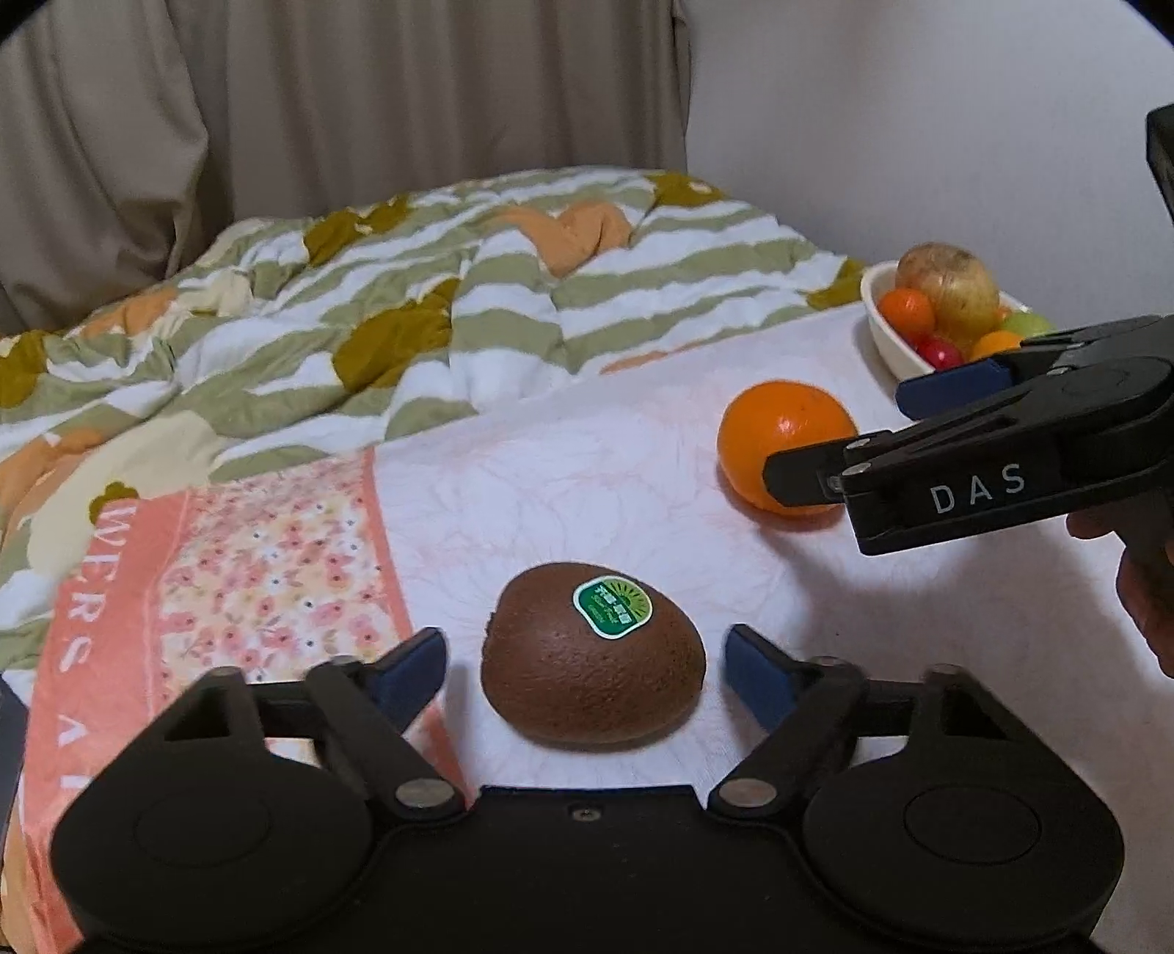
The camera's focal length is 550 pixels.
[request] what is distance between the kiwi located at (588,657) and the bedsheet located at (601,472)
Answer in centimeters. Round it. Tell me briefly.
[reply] Around 11 cm, point to point.
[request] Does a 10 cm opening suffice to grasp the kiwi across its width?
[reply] Yes
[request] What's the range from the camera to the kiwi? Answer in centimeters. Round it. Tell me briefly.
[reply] Roughly 13 cm from the viewpoint.
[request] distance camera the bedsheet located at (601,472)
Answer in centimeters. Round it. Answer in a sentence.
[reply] It's roughly 23 cm from the lens.
